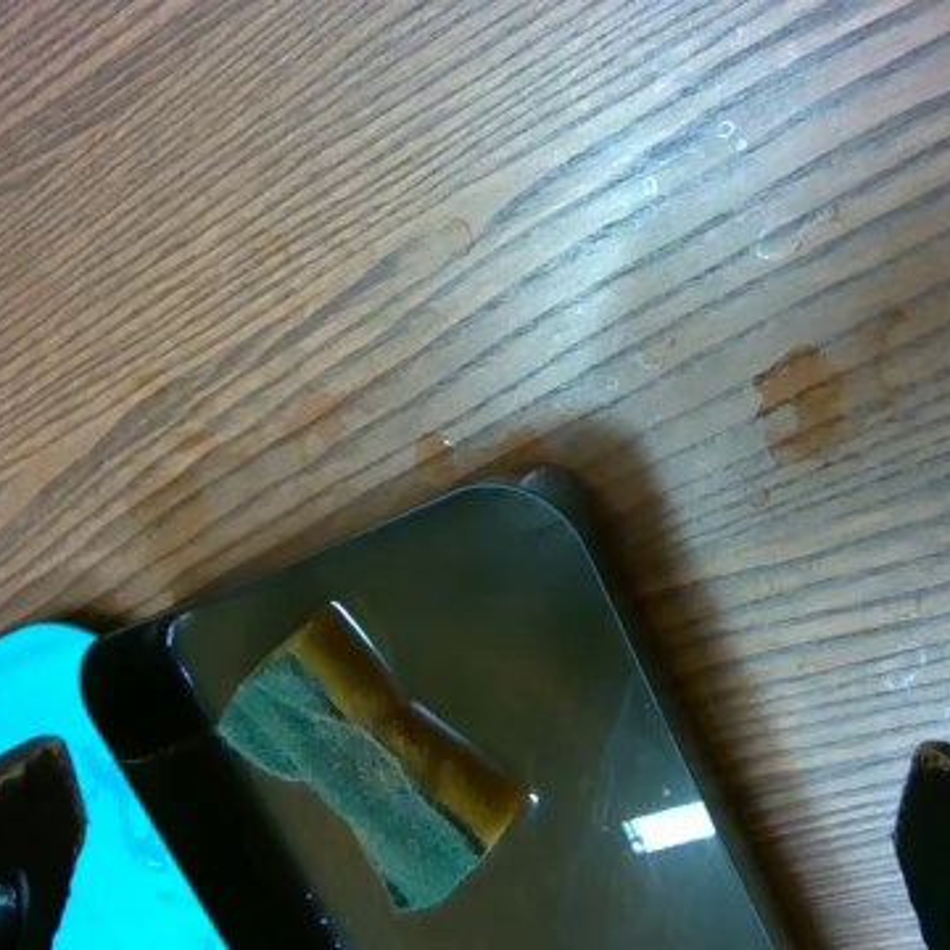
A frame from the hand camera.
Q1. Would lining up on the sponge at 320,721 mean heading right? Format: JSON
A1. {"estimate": false}

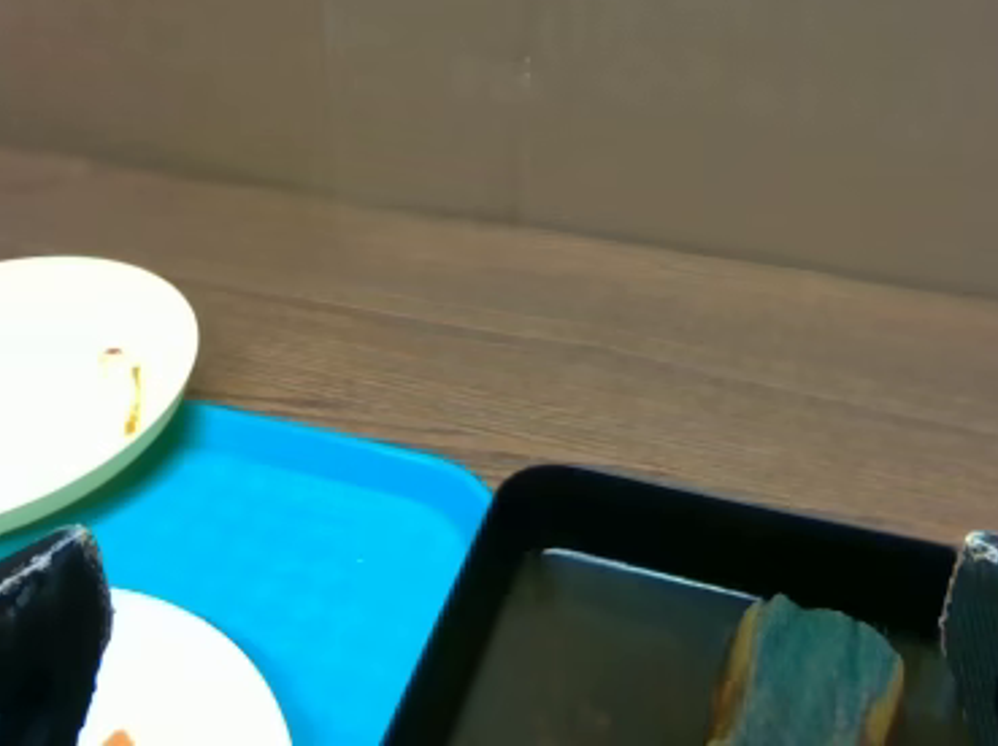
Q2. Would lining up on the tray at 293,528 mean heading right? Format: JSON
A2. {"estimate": false}

